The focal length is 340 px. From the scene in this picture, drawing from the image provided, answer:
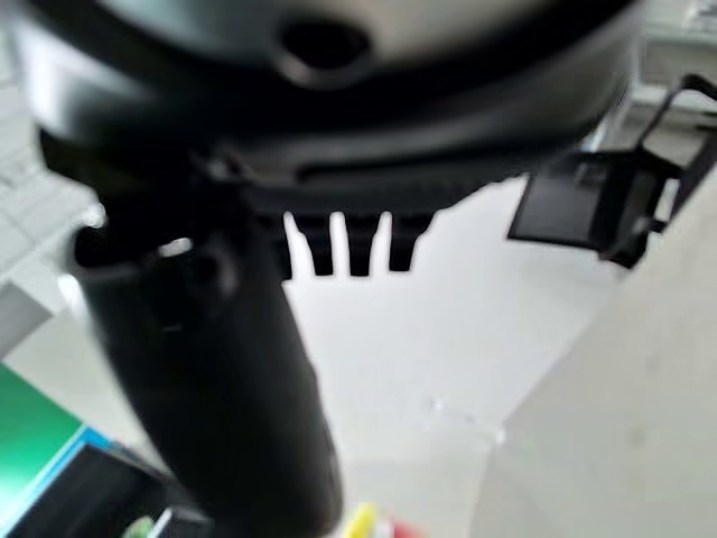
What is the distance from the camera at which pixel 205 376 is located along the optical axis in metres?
0.062

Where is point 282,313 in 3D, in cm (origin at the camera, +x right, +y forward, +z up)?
(-1.5, 7.0, -0.7)

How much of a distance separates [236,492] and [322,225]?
74mm

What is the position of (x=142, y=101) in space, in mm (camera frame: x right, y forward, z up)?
(-30, 47, 25)

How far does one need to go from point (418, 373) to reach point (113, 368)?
99.7 centimetres

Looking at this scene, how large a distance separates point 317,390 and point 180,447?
3.0 centimetres

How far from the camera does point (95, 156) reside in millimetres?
54

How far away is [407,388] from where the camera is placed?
0.988 m

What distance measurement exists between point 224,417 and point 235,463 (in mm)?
13

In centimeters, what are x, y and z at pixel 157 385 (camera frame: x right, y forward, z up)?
(-3.6, 6.1, -1.9)

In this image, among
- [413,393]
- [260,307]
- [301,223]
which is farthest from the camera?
[413,393]

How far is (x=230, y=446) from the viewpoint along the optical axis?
0.069 metres

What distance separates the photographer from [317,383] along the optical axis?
82 mm

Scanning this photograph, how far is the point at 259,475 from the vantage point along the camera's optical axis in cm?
7.4

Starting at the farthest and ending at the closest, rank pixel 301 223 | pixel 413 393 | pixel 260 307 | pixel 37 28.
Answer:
pixel 413 393
pixel 301 223
pixel 260 307
pixel 37 28

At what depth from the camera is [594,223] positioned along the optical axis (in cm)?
89.4

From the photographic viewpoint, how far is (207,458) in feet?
0.229

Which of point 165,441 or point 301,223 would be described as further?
point 301,223

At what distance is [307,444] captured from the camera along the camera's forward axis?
0.078 meters

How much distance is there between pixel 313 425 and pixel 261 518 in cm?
2.5

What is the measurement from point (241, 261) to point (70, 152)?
31mm

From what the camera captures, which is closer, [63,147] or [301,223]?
[63,147]

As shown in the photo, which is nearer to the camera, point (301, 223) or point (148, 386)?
point (148, 386)
